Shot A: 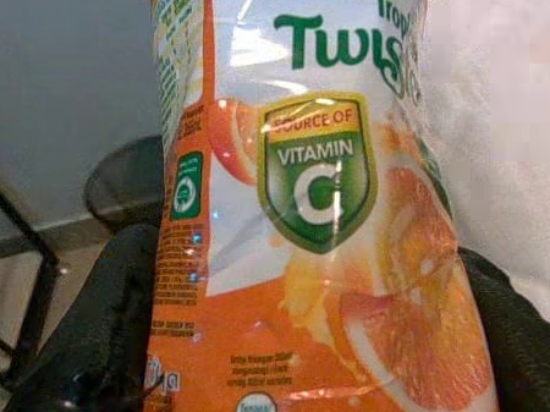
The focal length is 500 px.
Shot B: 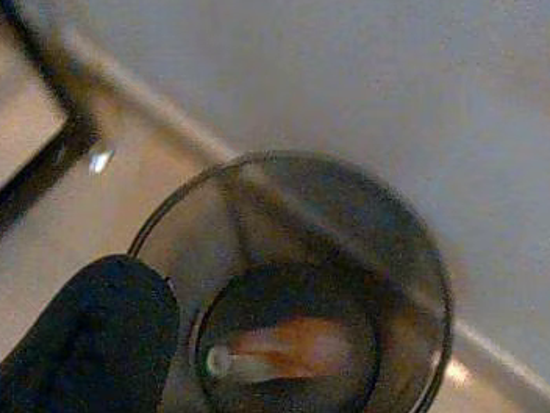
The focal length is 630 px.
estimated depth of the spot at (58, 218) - 74.2 centimeters
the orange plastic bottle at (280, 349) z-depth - 66.5 centimeters
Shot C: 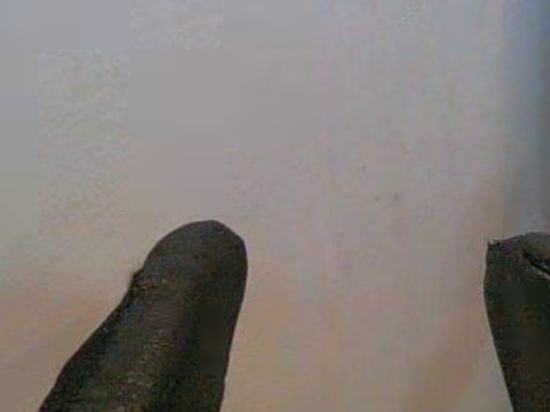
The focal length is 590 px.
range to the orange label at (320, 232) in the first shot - 6.2 centimeters
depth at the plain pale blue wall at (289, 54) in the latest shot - 27.9 centimeters
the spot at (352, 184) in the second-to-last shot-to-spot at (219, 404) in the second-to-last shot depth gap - 18.1 centimeters
